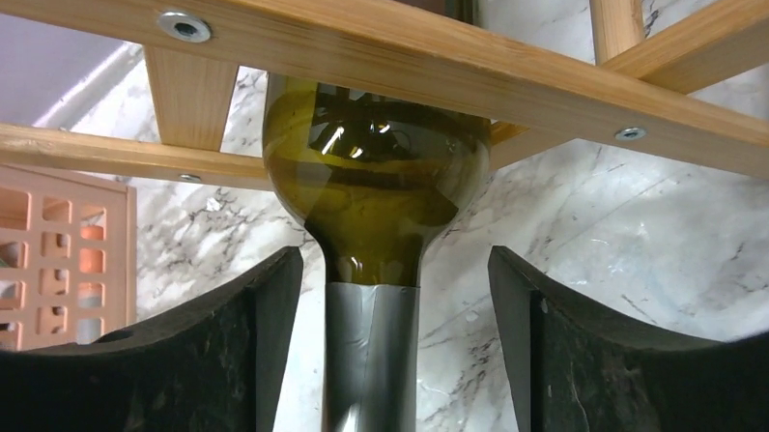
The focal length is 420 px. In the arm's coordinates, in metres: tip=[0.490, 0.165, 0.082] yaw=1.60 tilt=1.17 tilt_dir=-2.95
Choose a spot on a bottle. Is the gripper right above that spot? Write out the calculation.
Bottle: at (377, 158)
Spot straight below the gripper: (397, 255)
Offset right in the picture ≈ 0.015 m (measured in the arm's xy plane; from this camera angle, the point appears left of the landing spot)
Offset up in the picture ≈ 0.019 m
Picture right, in the arm's axes = (cos(yaw), sin(yaw)) = (cos(1.60), sin(1.60)) = (-0.029, 1.000)
Picture up, in the arm's axes = (-sin(yaw), cos(yaw)) = (-1.000, -0.029)
Move = offset right × picture right + offset up × picture up = 0.015 × (-0.029, 1.000) + 0.019 × (-1.000, -0.029) = (-0.019, 0.014) m
New position = tip + move = (0.490, 0.165) + (-0.019, 0.014) = (0.471, 0.179) m
Length of the move = √((-0.019)² + 0.014²) = 0.024 m
Lined up (within 0.02 m)? 0.024 ≥ 0.02, so no
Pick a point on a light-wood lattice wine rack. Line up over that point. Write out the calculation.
Light-wood lattice wine rack: at (374, 45)
Spot straight below the gripper: (397, 255)
Offset right in the picture ≈ 0.031 m (measured in the arm's xy plane; from this camera angle, the point appears left of the landing spot)
Offset up in the picture ≈ 0.024 m
Picture right, in the arm's axes = (cos(yaw), sin(yaw)) = (cos(1.60), sin(1.60)) = (-0.029, 1.000)
Picture up, in the arm's axes = (-sin(yaw), cos(yaw)) = (-1.000, -0.029)
Move = offset right × picture right + offset up × picture up = 0.031 × (-0.029, 1.000) + 0.024 × (-1.000, -0.029) = (-0.025, 0.030) m
New position = tip + move = (0.490, 0.165) + (-0.025, 0.030) = (0.465, 0.195) m
Length of the move = √((-0.025)² + 0.030²) = 0.039 m
Lined up to begin with (within 0.02 m)? 0.039 ≥ 0.02, so no
